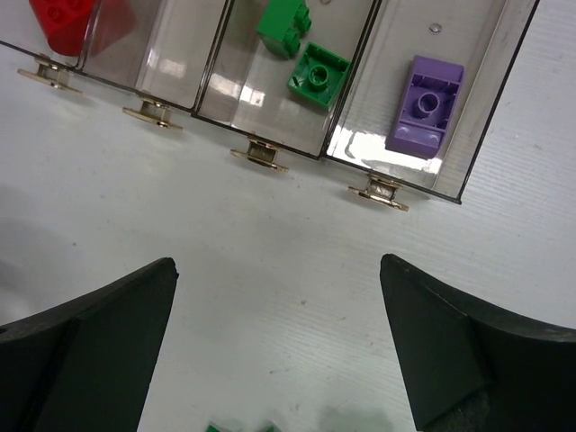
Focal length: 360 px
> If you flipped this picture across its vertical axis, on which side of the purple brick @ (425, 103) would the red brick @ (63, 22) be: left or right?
right
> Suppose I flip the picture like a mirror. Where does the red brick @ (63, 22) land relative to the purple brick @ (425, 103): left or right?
right
